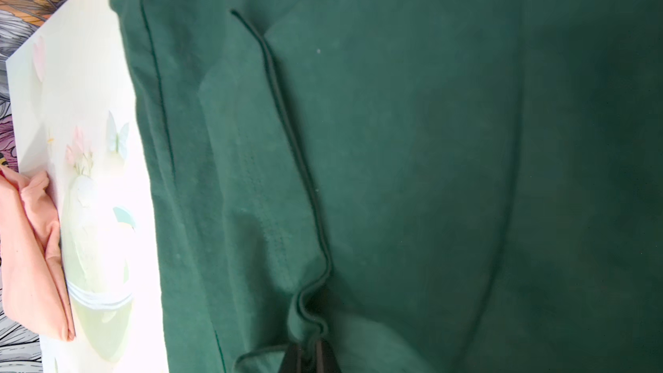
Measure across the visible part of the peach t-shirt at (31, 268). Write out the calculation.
Physical span ≈ 21.4 cm
Edges: (18, 173), (41, 334)
Apparent span = √((41 − 18)² + (334 − 173)²) = 163 px
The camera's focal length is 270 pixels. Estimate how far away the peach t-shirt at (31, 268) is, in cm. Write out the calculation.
Distance from the camera = focal length × physical span ÷ apparent span = 270 × 21.4 ÷ 163 = 35.4 cm
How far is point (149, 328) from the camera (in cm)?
24.0
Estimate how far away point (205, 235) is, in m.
0.139
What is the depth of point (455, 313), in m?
0.087
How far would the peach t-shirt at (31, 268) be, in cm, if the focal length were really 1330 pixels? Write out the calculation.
Distance from the camera = focal length × physical span ÷ apparent span = 1330 × 21.4 ÷ 163 = 174.6 cm
